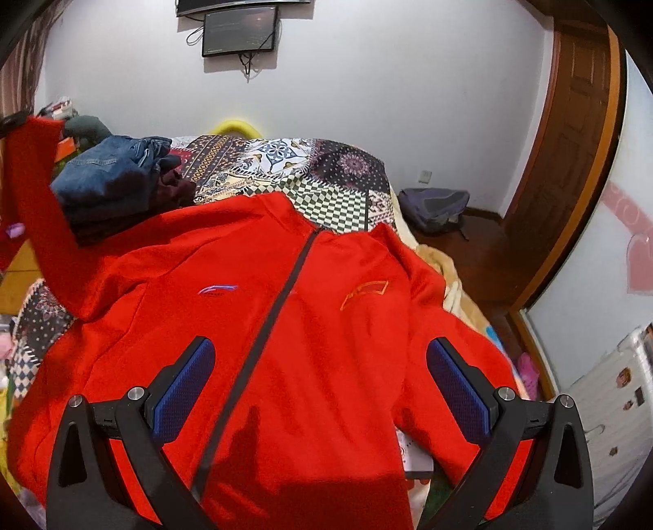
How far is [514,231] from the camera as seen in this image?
5.148 ft

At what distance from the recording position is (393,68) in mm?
1042

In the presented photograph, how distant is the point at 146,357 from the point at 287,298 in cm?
18.5

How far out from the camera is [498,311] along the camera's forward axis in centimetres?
105.7

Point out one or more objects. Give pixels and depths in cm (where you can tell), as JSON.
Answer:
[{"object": "red zip-up jacket", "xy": [327, 294], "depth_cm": 32.1}, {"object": "wooden door", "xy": [571, 163]}, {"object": "patchwork bedspread", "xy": [327, 171], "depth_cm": 65.7}, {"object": "backpack", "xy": [433, 208], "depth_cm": 136.3}]

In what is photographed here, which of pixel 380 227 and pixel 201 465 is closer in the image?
pixel 201 465

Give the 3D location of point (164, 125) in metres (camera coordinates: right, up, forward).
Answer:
(-0.973, 0.922, 1.161)

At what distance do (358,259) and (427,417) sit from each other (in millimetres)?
250

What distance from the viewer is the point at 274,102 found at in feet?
3.881

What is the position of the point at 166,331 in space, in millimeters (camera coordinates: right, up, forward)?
(-173, -69, 243)

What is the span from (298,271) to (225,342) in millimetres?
159

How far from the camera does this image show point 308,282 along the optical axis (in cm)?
34.3

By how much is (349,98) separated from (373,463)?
5.104 feet

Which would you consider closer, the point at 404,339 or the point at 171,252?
the point at 404,339

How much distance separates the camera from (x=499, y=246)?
151.8cm

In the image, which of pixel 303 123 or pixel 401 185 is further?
pixel 401 185

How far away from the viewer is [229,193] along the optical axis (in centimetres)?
46.6

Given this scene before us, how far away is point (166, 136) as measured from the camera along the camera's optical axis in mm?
1216
